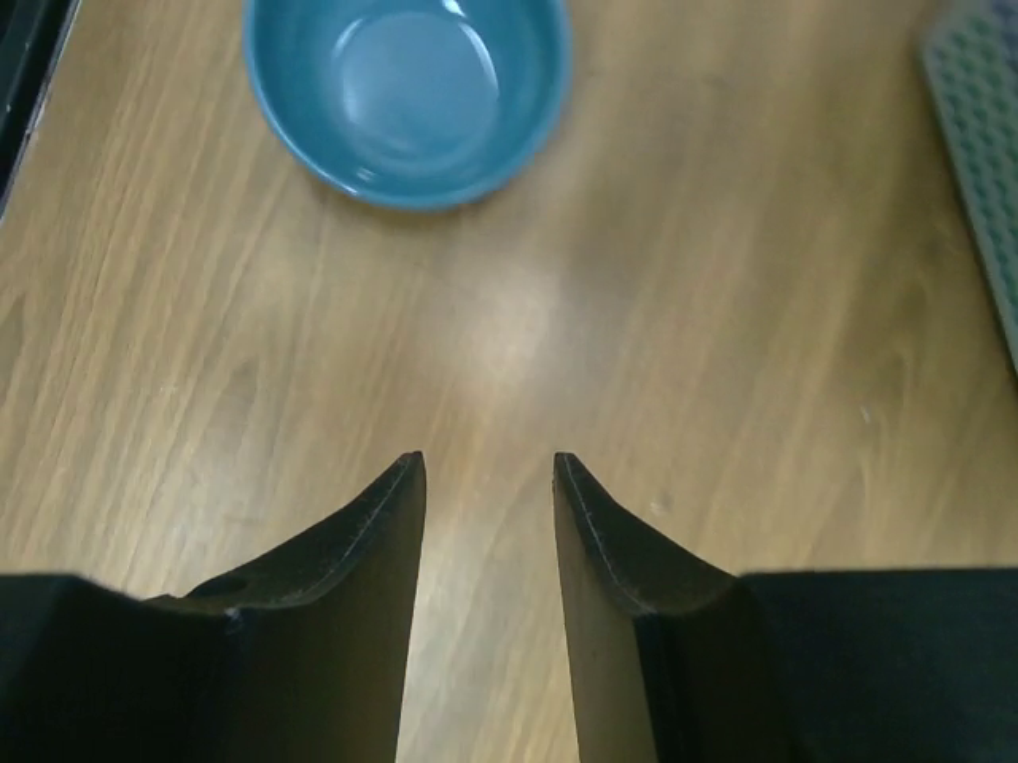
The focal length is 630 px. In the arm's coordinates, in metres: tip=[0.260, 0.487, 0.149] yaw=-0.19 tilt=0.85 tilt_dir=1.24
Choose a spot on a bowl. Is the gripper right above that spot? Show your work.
Bowl: at (415, 104)
Spot straight below the gripper: (455, 420)
Offset right in the picture ≈ -0.016 m
Offset up in the picture ≈ 0.134 m
Picture right, in the arm's axes = (cos(yaw), sin(yaw)) = (cos(-0.19), sin(-0.19)) = (0.982, -0.189)
Picture up, in the arm's axes = (-sin(yaw), cos(yaw)) = (0.189, 0.982)
Move = offset right × picture right + offset up × picture up = -0.016 × (0.982, -0.189) + 0.134 × (0.189, 0.982) = (0.010, 0.135) m
New position = tip + move = (0.260, 0.487) + (0.010, 0.135) = (0.270, 0.622) m
Distance to move = √(0.010² + 0.135²) = 0.135 m
Lined up (within 0.02 m)? 0.135 ≥ 0.02, so no
